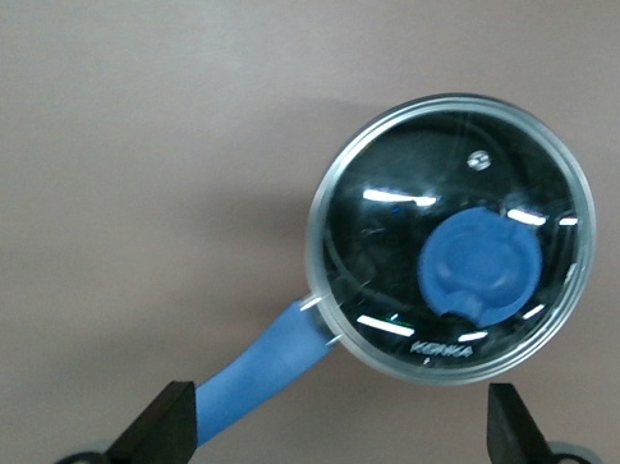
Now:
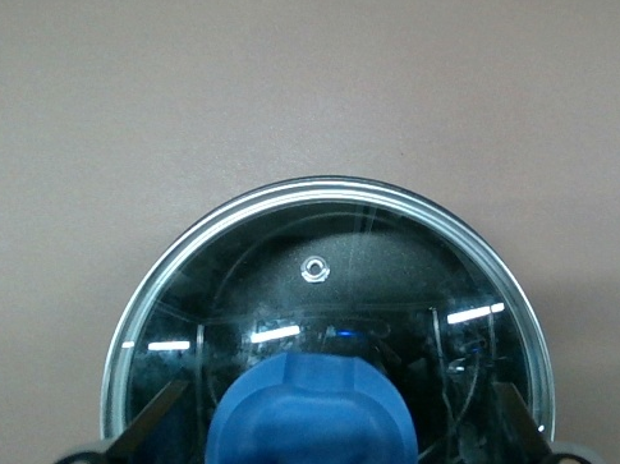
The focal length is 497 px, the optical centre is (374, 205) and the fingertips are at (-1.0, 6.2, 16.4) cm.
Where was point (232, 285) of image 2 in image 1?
[420, 155]
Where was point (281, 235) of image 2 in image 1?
[455, 129]
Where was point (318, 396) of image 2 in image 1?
[490, 238]
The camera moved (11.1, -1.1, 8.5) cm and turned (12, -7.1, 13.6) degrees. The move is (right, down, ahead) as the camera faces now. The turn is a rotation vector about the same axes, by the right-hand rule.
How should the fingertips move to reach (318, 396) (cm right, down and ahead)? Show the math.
In image 1: (490, 238)
Lens distortion: small
Corrected for the turn = (490, 238) rotated by (-12, 7.1, -13.6) degrees = (579, 310)
Shift in x = 579 - 318 = 261 px
Pixels from centre = 579 - 374 = 205 px
Depth = (focal length · move right - pixels from centre · move ahead) / shift = (497 · 11.1 - 205 · 8.5) / 261 = (5516.7 - 1742.5) / 261 = 3774.2 / 261 = 14.5 cm
Right of the camera = (x - centre x) · depth / focal length = (318 - 374) · 14.5 / 497 = -1.6 cm
Down from the camera = (y - centre y) · depth / focal length = (396 - 205) · 14.5 / 497 = 5.6 cm
Offset = (right, down, depth) - fingertips = (-1.6, 5.6, 14.5) - (-1.0, 6.2, 16.4) = (-0.6, -0.6, -1.9) cm
Between the fingers? yes
